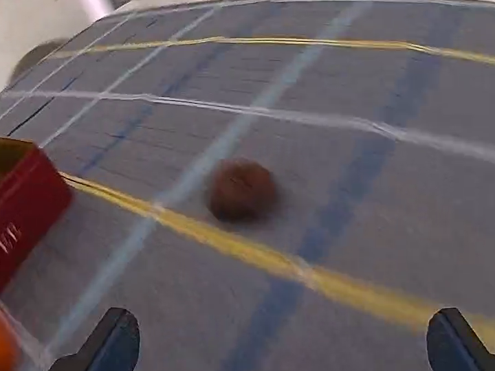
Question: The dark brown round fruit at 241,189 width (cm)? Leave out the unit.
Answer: 3.7

